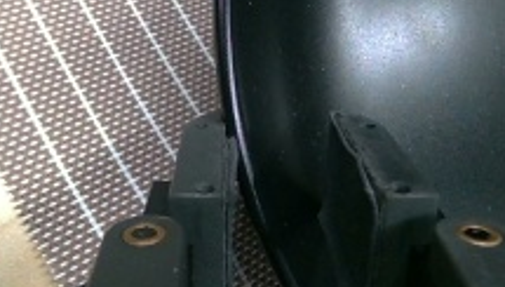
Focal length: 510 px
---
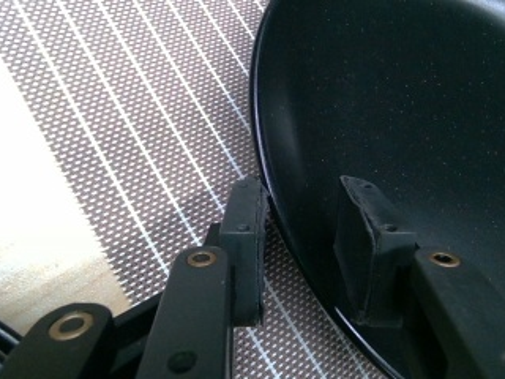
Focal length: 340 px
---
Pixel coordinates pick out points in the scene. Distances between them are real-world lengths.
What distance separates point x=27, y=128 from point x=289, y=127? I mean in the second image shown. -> 8 cm
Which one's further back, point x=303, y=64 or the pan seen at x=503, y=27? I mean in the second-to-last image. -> The pan seen at x=503, y=27
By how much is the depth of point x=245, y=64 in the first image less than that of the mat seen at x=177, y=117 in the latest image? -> 2 cm
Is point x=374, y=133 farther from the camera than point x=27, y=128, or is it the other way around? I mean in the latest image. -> Point x=374, y=133
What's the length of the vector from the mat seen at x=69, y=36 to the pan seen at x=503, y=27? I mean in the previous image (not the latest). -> 13 cm
